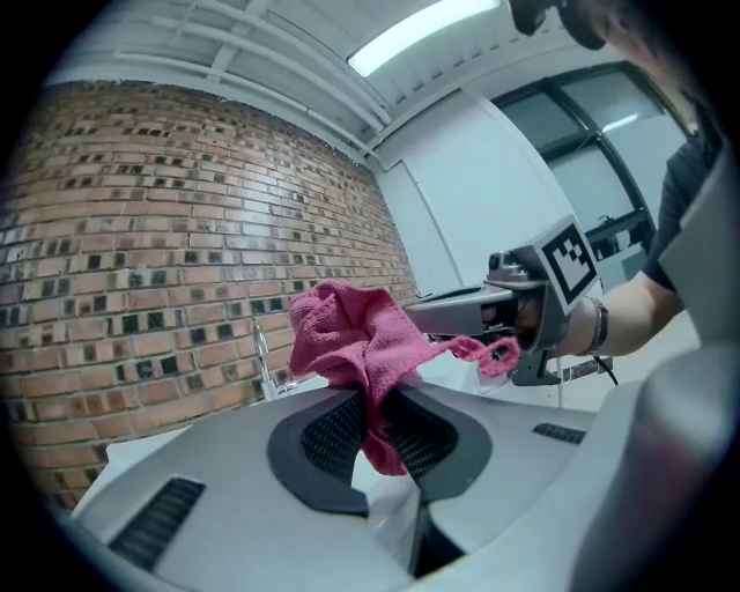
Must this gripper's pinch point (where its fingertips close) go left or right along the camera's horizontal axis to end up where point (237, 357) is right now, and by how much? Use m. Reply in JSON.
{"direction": "left", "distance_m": 0.409}

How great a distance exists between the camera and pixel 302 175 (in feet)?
2.847

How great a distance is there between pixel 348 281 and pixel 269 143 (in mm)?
937

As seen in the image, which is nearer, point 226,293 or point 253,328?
point 253,328

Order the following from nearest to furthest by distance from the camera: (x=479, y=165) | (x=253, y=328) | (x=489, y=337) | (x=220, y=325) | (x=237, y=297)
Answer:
(x=489, y=337)
(x=253, y=328)
(x=220, y=325)
(x=237, y=297)
(x=479, y=165)

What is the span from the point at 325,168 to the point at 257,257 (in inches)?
36.31

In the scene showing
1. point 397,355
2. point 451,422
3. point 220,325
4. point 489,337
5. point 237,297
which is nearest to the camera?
point 451,422

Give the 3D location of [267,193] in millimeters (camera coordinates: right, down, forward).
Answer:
(-476, -455, 660)

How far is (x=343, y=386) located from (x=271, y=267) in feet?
2.107

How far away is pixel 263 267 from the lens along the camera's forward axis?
57.4 cm

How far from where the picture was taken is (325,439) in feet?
0.211

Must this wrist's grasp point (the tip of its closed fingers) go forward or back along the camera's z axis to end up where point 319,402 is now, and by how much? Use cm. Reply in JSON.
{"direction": "back", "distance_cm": 3.8}

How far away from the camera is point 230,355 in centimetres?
41.3

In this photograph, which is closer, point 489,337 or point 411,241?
point 489,337

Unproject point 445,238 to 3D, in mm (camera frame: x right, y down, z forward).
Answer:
(620, -464, 1378)

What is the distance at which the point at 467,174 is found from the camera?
119.6 centimetres

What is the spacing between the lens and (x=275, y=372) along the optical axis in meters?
0.499

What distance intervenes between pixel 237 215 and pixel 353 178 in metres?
1.108

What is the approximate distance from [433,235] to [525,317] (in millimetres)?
1485

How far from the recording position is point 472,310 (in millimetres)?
125

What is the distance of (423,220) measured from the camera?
1.484m

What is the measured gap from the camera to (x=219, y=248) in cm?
46.2

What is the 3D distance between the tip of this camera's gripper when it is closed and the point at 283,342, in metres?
0.559

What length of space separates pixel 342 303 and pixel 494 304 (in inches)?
4.63

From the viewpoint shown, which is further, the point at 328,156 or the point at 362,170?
the point at 362,170

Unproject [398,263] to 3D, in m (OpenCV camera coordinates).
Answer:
(0.214, -0.253, 1.421)

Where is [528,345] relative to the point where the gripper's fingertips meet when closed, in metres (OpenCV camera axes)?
(0.129, -0.008, 0.009)
